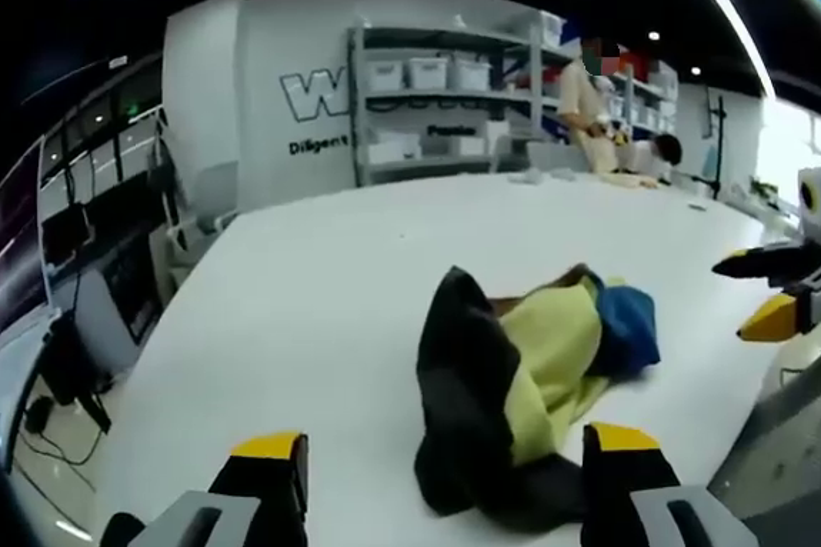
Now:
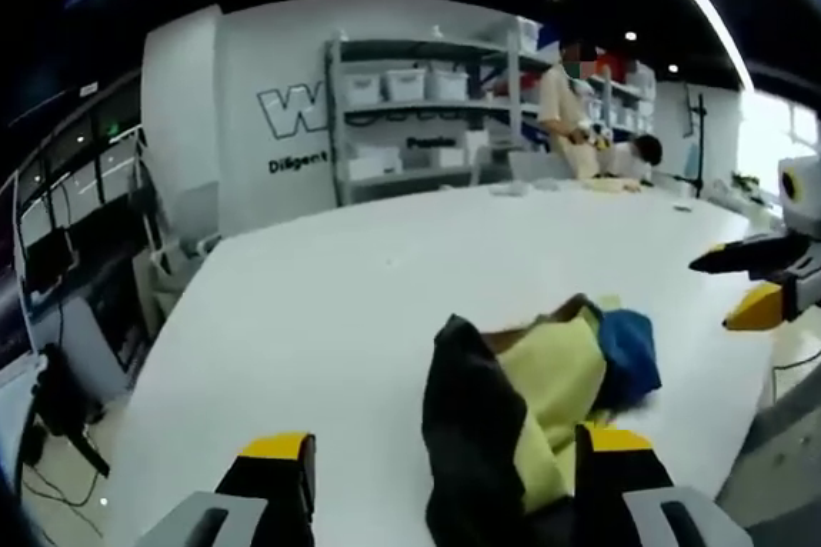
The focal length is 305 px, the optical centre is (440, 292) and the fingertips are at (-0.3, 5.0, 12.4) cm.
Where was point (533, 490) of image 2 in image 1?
[522, 440]
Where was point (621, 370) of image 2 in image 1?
[620, 340]
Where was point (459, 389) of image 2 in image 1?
[455, 338]
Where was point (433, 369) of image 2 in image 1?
[430, 317]
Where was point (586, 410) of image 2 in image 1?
[581, 372]
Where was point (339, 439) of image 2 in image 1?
[336, 402]
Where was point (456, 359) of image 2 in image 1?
[455, 309]
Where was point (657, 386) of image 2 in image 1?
[656, 361]
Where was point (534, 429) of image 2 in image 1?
[527, 381]
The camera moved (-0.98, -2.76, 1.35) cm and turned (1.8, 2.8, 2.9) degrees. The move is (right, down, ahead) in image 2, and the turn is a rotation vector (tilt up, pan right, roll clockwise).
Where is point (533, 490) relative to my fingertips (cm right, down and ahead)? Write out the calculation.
Same point in image 1: (522, 440)
Lens distortion: too large to triangulate
Depth by eye ~ 15.3 cm
Right of the camera ~ 5.7 cm
Down from the camera ~ 12.3 cm
Offset = (right, down, depth) - fingertips = (5.7, 12.3, 15.3) - (-0.3, 5.0, 12.4) = (6.0, 7.3, 2.9) cm
Between the fingers? no
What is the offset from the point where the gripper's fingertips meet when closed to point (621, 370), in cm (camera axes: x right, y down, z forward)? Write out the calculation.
Same point in image 1: (620, 340)
Lens distortion: too large to triangulate
Depth by eye ~ 23.0 cm
Right of the camera ~ 16.1 cm
Down from the camera ~ 7.0 cm
Offset = (right, down, depth) - fingertips = (16.1, 7.0, 23.0) - (-0.3, 5.0, 12.4) = (16.4, 2.0, 10.6) cm
Between the fingers? no
